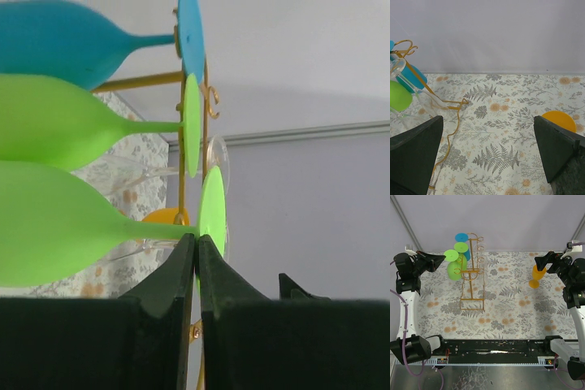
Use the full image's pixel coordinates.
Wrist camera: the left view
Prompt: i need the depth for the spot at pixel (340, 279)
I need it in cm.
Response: 88.5 cm

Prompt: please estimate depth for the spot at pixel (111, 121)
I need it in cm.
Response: 19.3 cm

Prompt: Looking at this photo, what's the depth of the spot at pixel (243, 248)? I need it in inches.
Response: 39.1 in

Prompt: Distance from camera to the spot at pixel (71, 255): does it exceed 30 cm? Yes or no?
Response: no

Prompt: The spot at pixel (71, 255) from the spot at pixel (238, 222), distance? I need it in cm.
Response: 89.7 cm

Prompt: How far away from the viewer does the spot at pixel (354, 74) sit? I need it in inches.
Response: 27.8 in

